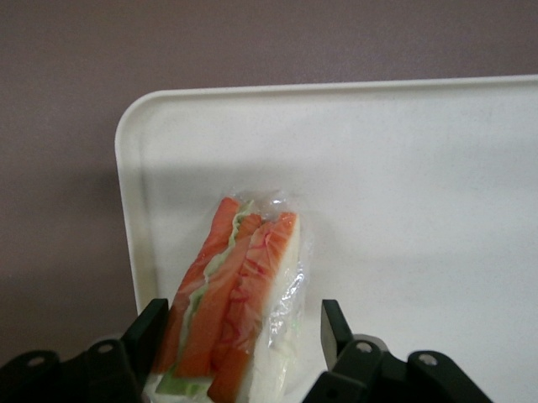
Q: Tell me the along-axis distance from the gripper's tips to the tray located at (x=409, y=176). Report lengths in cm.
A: ~5.8 centimeters
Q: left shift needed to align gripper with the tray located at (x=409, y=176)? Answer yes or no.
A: no
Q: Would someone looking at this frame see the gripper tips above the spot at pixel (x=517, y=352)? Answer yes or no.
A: yes
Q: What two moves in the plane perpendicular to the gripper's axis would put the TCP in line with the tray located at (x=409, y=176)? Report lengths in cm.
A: right: 10.2 centimeters and up: 6.3 centimeters
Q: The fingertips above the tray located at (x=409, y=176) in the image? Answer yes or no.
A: no
